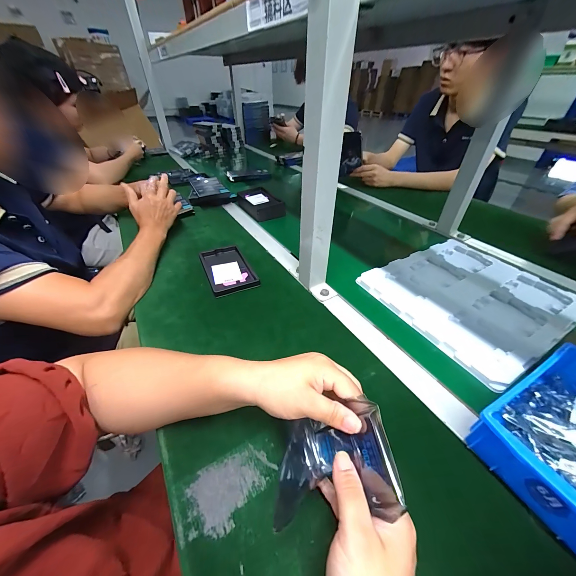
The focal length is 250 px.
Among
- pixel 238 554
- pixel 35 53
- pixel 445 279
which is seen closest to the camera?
pixel 238 554

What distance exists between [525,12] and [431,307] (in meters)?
0.531

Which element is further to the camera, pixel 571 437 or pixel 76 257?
pixel 76 257

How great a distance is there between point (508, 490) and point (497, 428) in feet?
0.246

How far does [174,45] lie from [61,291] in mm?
1008

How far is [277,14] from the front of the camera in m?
0.377

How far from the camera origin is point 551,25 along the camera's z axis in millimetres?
424

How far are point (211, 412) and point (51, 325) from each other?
31.5 cm

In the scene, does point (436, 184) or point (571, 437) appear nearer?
point (571, 437)

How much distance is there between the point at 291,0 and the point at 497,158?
1030 mm

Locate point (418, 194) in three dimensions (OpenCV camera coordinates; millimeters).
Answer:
(502, -362, 956)

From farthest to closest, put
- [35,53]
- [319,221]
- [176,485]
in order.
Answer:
[35,53] > [319,221] > [176,485]

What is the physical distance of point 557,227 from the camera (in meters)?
0.605

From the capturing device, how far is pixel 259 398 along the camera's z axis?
226 mm

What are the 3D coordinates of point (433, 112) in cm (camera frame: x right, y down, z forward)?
(61.1, -73.7, 104.2)

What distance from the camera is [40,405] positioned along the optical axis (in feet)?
0.738

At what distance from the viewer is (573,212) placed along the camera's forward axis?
0.598m

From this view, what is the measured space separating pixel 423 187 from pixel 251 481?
1.062 metres

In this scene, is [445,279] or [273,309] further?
[445,279]

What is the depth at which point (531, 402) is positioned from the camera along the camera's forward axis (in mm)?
305

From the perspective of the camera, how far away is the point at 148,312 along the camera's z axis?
0.438 m

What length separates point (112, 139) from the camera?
1186 mm

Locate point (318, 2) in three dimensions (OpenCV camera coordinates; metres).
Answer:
(0.032, -0.302, 0.261)
